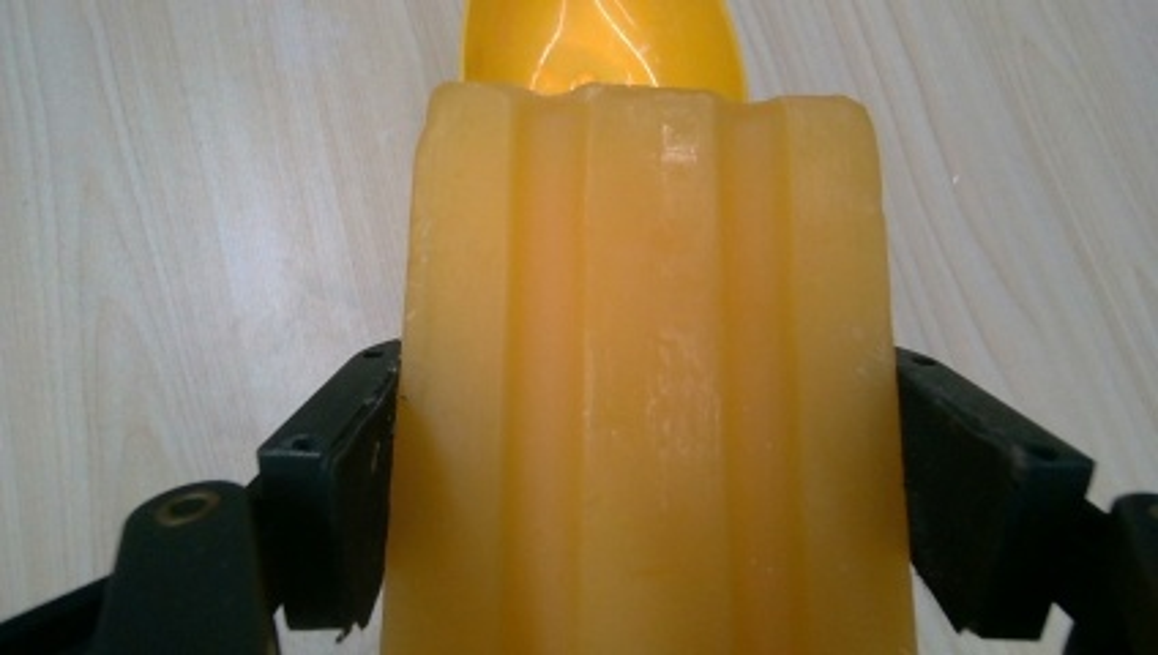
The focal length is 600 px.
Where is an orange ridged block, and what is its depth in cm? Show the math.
Position in the image: (648, 498)
Edge pixels: (402, 369), (891, 369)
Size in the image = 891 − 402 = 489 px
True size ≈ 6.6 cm
Depth = focal length × true size / size in the image = 600 × 6.6 / 489 = 8.1 cm
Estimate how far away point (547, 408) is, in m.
0.08
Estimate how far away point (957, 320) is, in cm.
21.7
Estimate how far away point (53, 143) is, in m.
0.20
